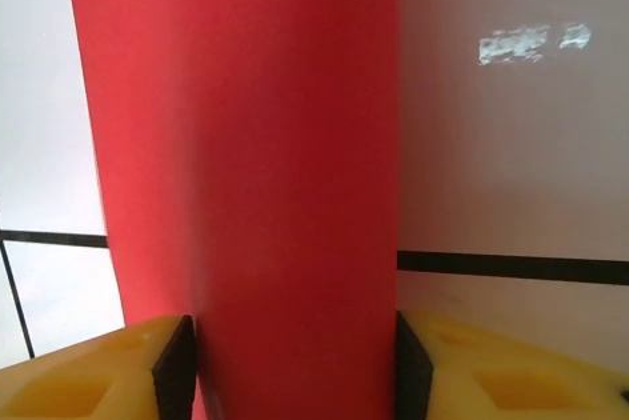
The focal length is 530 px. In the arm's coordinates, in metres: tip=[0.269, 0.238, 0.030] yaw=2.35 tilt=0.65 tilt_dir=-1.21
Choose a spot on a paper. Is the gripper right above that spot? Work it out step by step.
Paper: pixel (253, 87)
Spot straight below the gripper: (291, 340)
Offset right in the picture: about 0.000 m
Offset up in the picture: about 0.045 m
Picture right, in the arm's axes = (cos(yaw), sin(yaw)) = (cos(2.35), sin(2.35)) = (-0.703, 0.711)
Picture up, in the arm's axes = (-sin(yaw), cos(yaw)) = (-0.711, -0.703)
Move = offset right * picture right + offset up * picture up = 0.000 * (-0.703, 0.711) + 0.045 * (-0.711, -0.703) = (-0.032, -0.032) m
Goal = tip + move = (0.269, 0.238) + (-0.032, -0.032) = (0.237, 0.206) m
Distance to move = sqrt((-0.032)^2 + (-0.032)^2) = 0.045 m
Lined up (within 0.02 m)? 0.045 >= 0.02, so no
